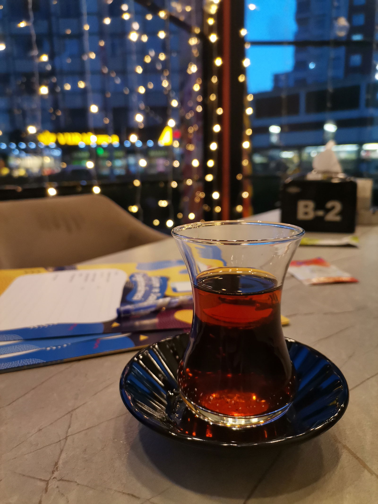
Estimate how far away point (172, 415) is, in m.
0.18
